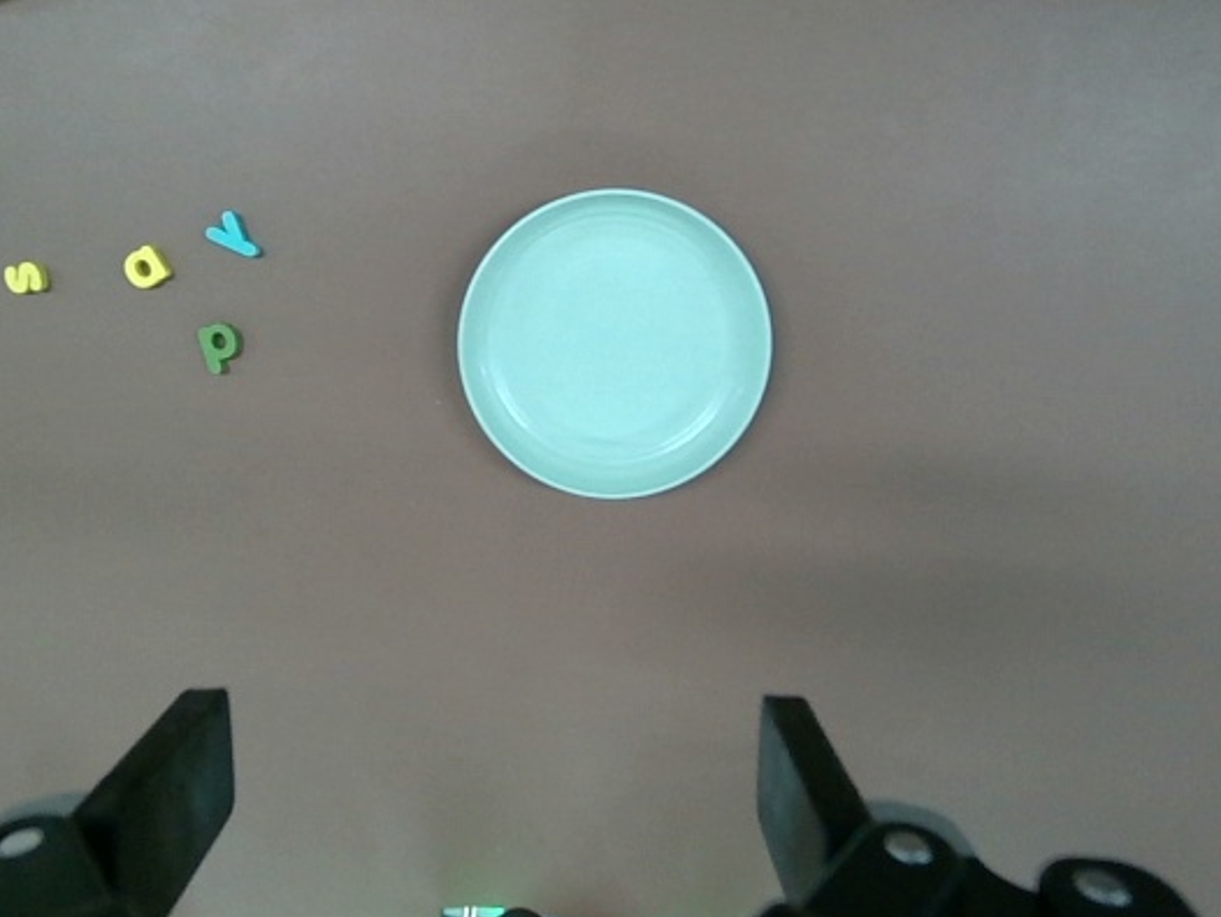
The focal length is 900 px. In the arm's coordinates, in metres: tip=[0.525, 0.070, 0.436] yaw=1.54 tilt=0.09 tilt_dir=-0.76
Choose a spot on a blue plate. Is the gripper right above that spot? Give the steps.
Blue plate: pixel (616, 340)
Where the gripper would land: (577, 361)
Gap right in the image ≈ 0.026 m
Gap up in the image ≈ 0.014 m
Image right, in the arm's axes = (cos(yaw), sin(yaw)) = (cos(1.54), sin(1.54)) = (0.031, 1.000)
Image up, in the arm's axes = (-sin(yaw), cos(yaw)) = (-1.000, 0.031)
Move = gap right × image right + gap up × image up = 0.026 × (0.031, 1.000) + 0.014 × (-1.000, 0.031) = (-0.013, 0.026) m
Target = tip + move = (0.525, 0.070) + (-0.013, 0.026) = (0.512, 0.096) m
Length of the move = √((-0.013)² + 0.026²) = 0.029 m
Lined up (within 0.02 m)? 0.029 ≥ 0.02, so no
